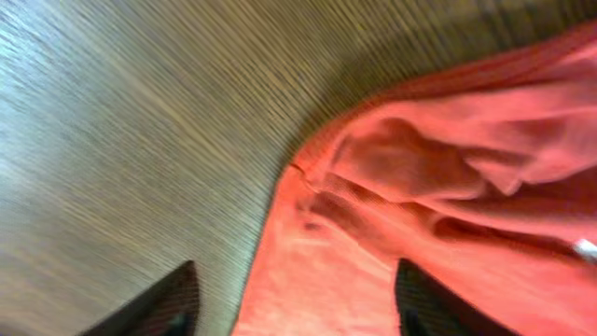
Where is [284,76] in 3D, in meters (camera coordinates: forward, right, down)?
(0.113, -0.005, -0.034)

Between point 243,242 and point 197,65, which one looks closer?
point 197,65

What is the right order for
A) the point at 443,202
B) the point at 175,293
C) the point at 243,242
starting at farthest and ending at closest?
the point at 243,242
the point at 443,202
the point at 175,293

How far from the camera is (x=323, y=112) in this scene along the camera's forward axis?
0.393 feet

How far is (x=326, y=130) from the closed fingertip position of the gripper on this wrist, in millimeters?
58

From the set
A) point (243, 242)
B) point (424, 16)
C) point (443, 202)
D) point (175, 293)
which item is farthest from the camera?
point (243, 242)

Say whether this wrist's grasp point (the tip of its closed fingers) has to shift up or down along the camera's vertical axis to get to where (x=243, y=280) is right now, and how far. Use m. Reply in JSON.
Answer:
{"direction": "down", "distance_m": 0.029}

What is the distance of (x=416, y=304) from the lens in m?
0.078

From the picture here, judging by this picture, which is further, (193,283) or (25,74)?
(25,74)

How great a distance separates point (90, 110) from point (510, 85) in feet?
0.520

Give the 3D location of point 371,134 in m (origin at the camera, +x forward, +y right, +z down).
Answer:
(0.120, 0.029, -0.013)

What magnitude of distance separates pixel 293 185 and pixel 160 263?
0.290 feet

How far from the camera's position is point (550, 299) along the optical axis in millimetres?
155

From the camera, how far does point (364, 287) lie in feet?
0.536

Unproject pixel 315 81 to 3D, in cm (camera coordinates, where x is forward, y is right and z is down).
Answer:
(11.4, 0.6, -3.3)

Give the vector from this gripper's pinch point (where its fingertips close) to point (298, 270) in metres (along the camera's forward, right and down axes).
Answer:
(0.065, 0.001, 0.020)

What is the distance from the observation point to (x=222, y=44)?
0.352ft

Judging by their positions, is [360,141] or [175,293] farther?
[360,141]

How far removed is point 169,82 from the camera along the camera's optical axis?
11.4 centimetres

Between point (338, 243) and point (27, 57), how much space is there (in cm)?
14.6

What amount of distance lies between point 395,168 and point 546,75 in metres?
0.060

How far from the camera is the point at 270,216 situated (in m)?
0.145

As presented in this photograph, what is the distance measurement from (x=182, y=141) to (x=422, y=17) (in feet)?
0.335

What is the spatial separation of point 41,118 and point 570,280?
0.249m

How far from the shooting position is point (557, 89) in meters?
0.104

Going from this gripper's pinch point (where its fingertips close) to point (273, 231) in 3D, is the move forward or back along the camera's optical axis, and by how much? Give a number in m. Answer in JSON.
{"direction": "forward", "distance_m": 0.055}

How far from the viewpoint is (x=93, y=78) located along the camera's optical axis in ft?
0.373
